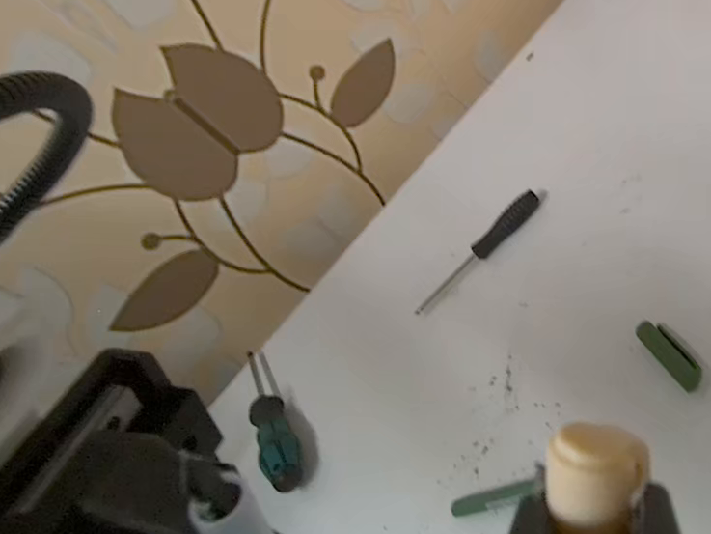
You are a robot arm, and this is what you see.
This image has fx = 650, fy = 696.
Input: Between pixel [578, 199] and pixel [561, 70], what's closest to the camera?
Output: Pixel [578, 199].
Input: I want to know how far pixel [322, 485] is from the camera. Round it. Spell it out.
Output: Fifty-nine centimetres.
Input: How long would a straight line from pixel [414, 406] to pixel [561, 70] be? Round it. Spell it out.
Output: Thirty-six centimetres.
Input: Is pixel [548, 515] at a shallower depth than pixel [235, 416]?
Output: Yep.
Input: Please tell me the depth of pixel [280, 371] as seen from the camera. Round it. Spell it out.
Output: Seventy-three centimetres.
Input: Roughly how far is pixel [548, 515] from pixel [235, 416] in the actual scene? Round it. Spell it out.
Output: Sixty-seven centimetres.
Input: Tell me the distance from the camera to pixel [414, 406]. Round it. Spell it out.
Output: Fifty-five centimetres.
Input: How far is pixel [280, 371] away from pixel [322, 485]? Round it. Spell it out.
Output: Sixteen centimetres.
